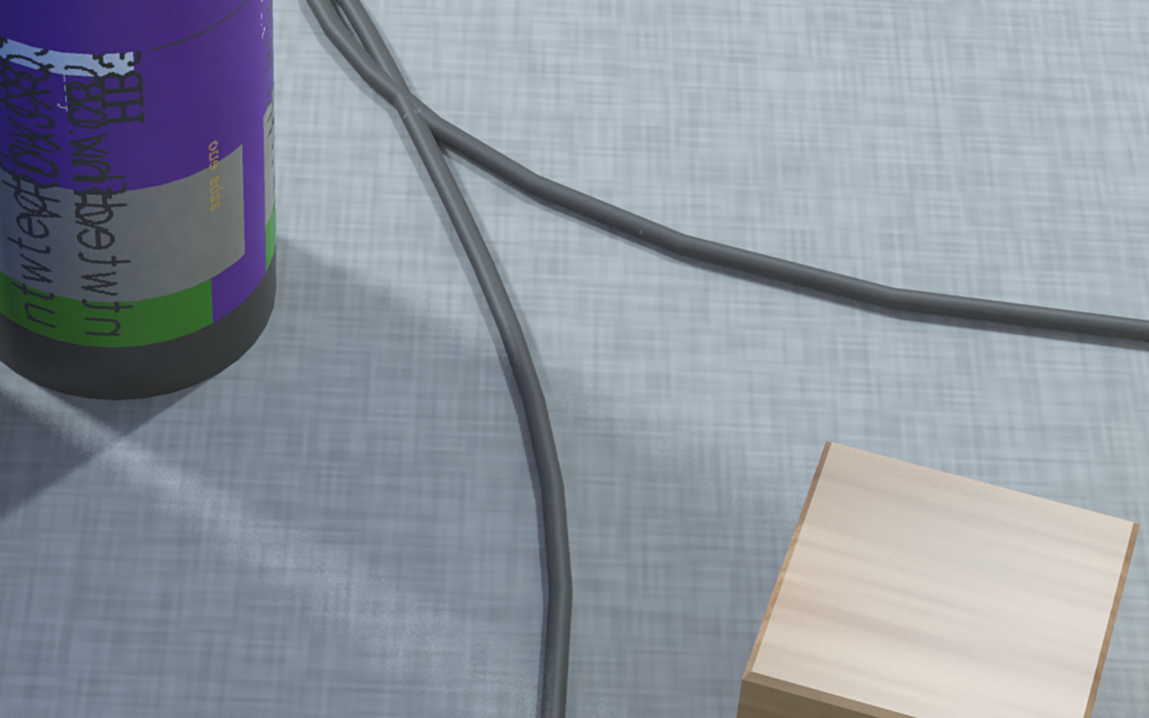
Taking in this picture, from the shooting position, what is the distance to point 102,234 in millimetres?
606

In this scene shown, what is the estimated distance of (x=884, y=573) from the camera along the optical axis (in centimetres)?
54.8

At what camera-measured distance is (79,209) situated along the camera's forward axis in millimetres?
602

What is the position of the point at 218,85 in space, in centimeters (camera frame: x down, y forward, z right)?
(-4.9, 59.3, -6.4)

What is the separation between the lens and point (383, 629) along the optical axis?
60.4 centimetres

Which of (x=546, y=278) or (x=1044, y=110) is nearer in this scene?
(x=546, y=278)

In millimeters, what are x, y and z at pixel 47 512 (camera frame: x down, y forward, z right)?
(29, 619, -99)

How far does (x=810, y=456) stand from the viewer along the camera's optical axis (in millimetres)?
639

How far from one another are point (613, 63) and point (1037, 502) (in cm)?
19.1

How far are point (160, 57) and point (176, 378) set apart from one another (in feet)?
0.27

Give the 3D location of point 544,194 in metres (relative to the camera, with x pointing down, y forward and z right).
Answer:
(-0.034, 0.681, -0.006)

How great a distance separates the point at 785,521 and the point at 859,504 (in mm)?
70

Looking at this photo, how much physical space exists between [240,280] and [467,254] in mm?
56

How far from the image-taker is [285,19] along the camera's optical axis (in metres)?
0.72

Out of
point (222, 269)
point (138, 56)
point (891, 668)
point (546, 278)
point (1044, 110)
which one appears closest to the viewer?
point (891, 668)

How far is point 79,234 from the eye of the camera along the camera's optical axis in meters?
0.61

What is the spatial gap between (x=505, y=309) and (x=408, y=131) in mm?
57

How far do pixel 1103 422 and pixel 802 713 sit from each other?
0.14 meters

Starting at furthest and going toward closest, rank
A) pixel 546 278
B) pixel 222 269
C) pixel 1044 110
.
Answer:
pixel 1044 110
pixel 546 278
pixel 222 269

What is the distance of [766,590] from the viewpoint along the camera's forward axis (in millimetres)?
615

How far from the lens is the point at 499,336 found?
657 millimetres

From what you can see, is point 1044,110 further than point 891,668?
Yes

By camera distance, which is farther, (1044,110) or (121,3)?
(1044,110)
